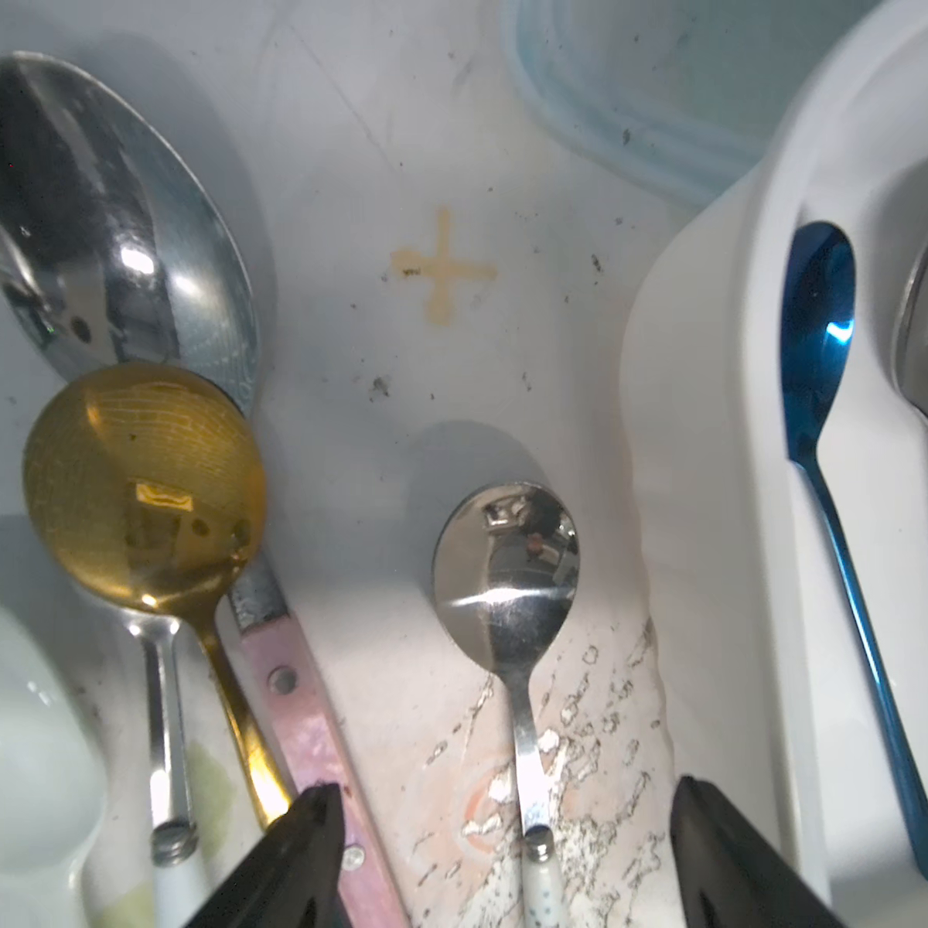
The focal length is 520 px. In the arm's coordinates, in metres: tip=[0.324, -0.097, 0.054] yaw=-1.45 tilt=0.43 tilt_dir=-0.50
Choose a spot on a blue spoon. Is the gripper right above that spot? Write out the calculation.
Blue spoon: pixel (820, 265)
Going straight down, the gripper lands at: (469, 673)
Gap right in the picture ≈ 0.085 m
Gap up in the picture ≈ 0.095 m
Picture right, in the arm's axes = (cos(yaw), sin(yaw)) = (cos(-1.45), sin(-1.45)) = (0.121, -0.993)
Picture up, in the arm's axes = (-sin(yaw), cos(yaw)) = (0.993, 0.121)
Move = gap right × picture right + gap up × picture up = 0.085 × (0.121, -0.993) + 0.095 × (0.993, 0.121) = (0.105, -0.073) m
Goal = tip + move = (0.324, -0.097) + (0.105, -0.073) = (0.429, -0.170) m
Distance to move = √(0.105² + (-0.073)²) = 0.128 m
Lined up (within 0.02 m)? 0.128 ≥ 0.02, so no
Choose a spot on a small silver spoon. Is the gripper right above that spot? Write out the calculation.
Small silver spoon: pixel (505, 568)
Going straight down, the gripper lands at: (469, 673)
Gap right in the picture ≈ 0.004 m
Gap up in the picture ≈ 0.032 m
Picture right, in the arm's axes = (cos(yaw), sin(yaw)) = (cos(-1.45), sin(-1.45)) = (0.121, -0.993)
Picture up, in the arm's axes = (-sin(yaw), cos(yaw)) = (0.993, 0.121)
Move = gap right × picture right + gap up × picture up = 0.004 × (0.121, -0.993) + 0.032 × (0.993, 0.121) = (0.032, 0.000) m
Goal = tip + move = (0.324, -0.097) + (0.032, 0.000) = (0.356, -0.097) m
Distance to move = √(0.032² + 0.000²) = 0.032 m
Lined up (within 0.02 m)? 0.032 ≥ 0.02, so no
